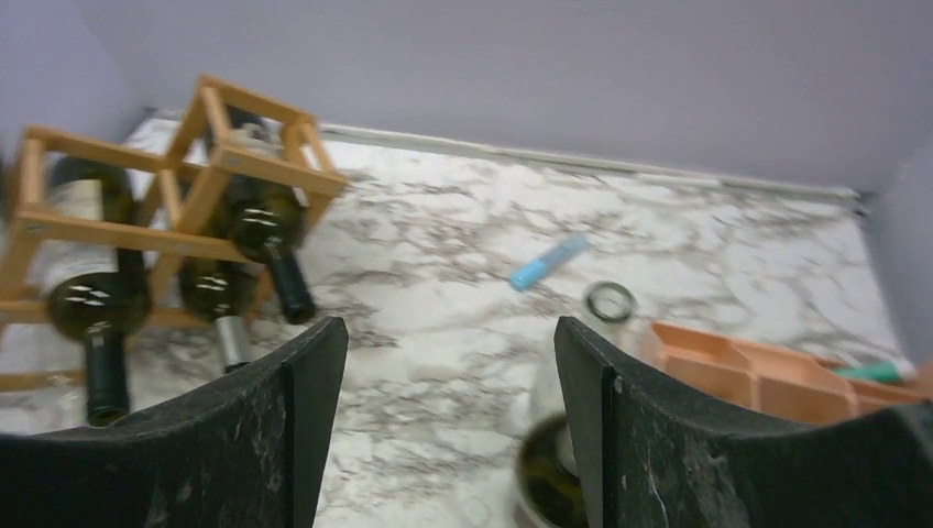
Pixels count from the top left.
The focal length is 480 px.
> tool tip to the white label at (76, 259), distance please
Use centimetres.
40.5 centimetres
> How far off are the gripper fingertips from the light-brown wooden lattice wine rack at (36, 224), in centimetres?
39.5 centimetres
> What distance along the pointing axis separates the jaws from the bottle at (95, 281), in centimetres?
16.2 centimetres
> Is the bottle at (95, 281) leftwards compared to the claw? Answer yes or no.
Yes
